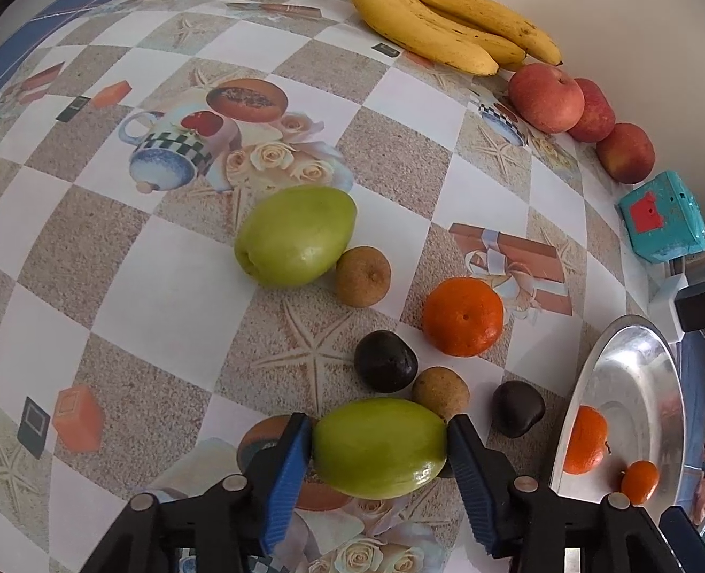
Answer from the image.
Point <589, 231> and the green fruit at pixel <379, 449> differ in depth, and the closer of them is the green fruit at pixel <379, 449>.
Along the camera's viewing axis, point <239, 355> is thirteen centimetres out.
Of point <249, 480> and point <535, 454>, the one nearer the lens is point <249, 480>.
